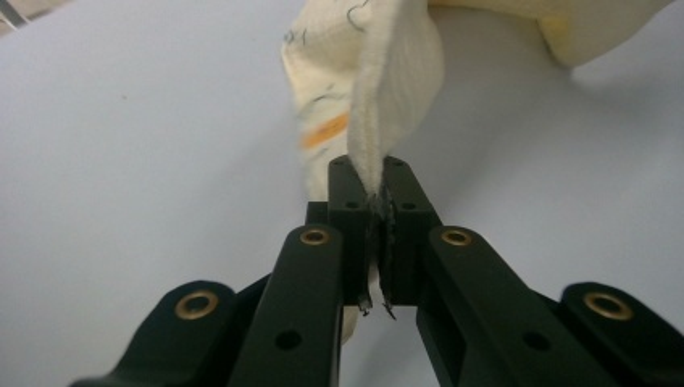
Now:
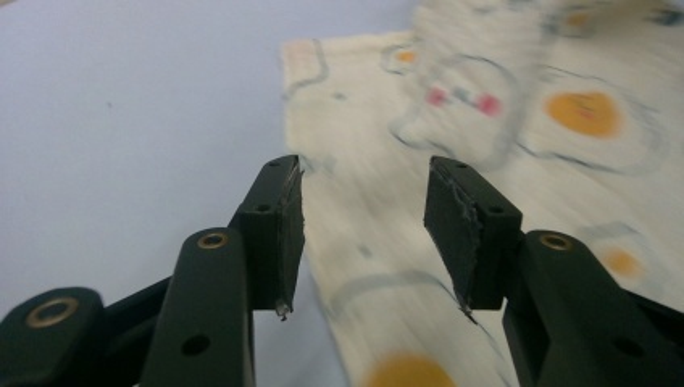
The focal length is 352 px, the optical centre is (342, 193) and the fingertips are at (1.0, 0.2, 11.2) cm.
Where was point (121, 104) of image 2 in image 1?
[134, 95]
